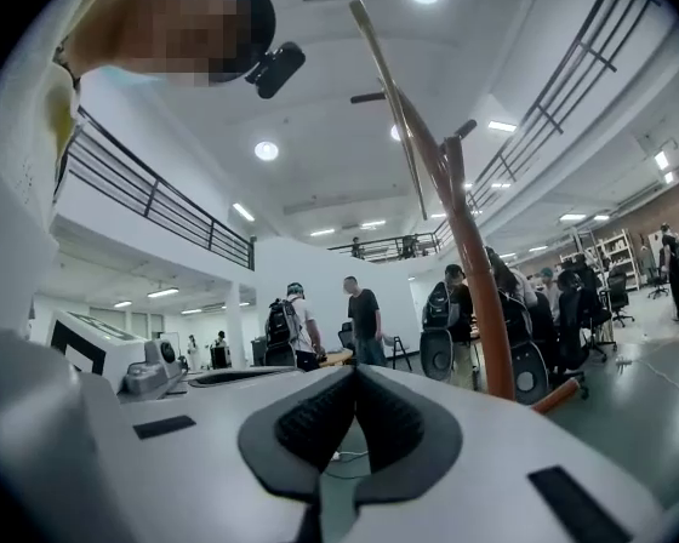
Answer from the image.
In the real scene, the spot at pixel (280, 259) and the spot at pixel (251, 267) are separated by 0.9 m, point to point.
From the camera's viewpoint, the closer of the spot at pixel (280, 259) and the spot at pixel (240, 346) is the spot at pixel (240, 346).
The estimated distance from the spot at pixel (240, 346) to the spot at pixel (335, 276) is 2.8 m.
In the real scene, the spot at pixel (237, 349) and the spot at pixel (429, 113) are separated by 7.5 m, point to point.
